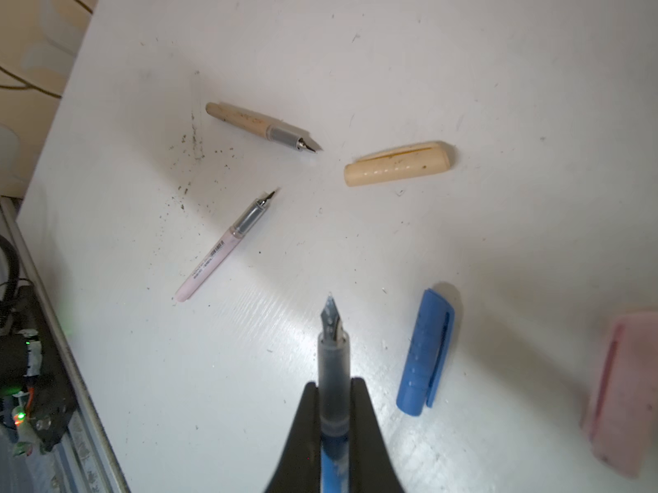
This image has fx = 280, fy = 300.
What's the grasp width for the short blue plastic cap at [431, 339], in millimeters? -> roughly 18 millimeters
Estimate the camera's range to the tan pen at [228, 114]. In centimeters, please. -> roughly 22.1 centimeters
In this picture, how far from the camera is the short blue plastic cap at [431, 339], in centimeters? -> roughly 13.6 centimeters
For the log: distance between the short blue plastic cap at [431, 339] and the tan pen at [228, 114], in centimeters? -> roughly 21.1 centimeters
